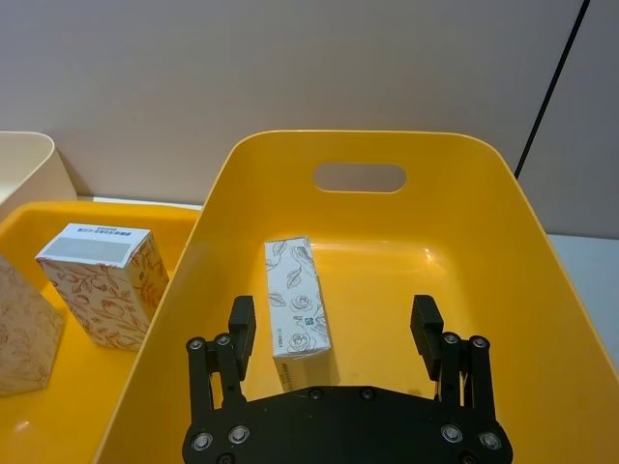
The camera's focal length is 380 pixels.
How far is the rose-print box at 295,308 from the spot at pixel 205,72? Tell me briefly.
Estimated: 218 mm.

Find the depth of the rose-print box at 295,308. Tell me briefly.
Somewhere near 243 mm.

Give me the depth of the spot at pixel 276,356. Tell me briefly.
Around 219 mm.

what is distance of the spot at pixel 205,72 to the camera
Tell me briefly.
It's roughly 323 mm from the lens.

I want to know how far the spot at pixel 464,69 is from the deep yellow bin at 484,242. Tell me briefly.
~133 mm

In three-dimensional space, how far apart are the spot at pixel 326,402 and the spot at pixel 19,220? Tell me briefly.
Around 326 mm.

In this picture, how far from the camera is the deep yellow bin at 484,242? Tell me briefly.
The depth is 291 mm.

